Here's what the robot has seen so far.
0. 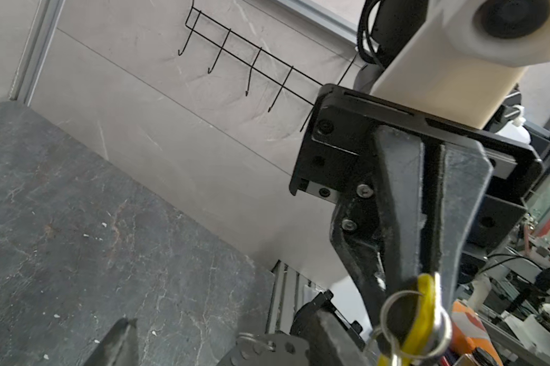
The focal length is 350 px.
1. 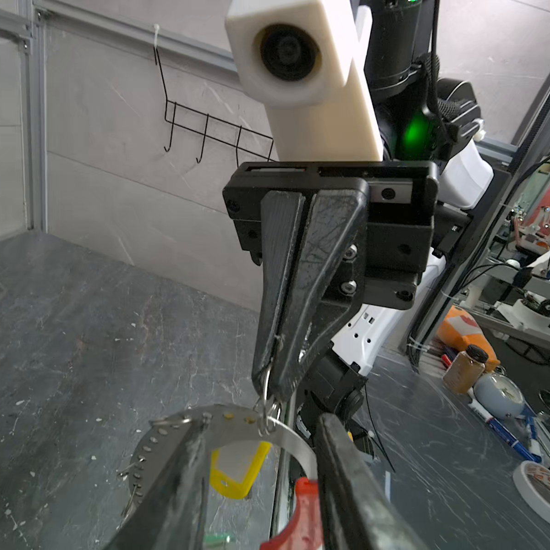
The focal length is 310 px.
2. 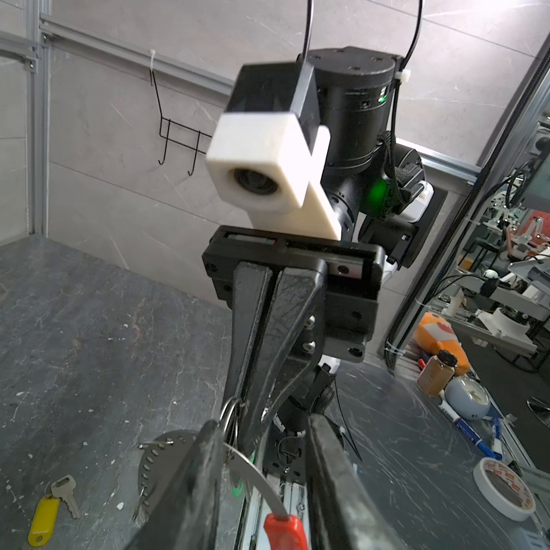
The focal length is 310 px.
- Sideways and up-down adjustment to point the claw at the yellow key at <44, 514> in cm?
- left 25.1 centimetres / down 31.7 centimetres
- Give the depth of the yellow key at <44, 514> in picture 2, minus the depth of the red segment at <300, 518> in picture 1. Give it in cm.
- 24.5 centimetres
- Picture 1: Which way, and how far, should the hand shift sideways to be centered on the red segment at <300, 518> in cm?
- right 1.4 centimetres
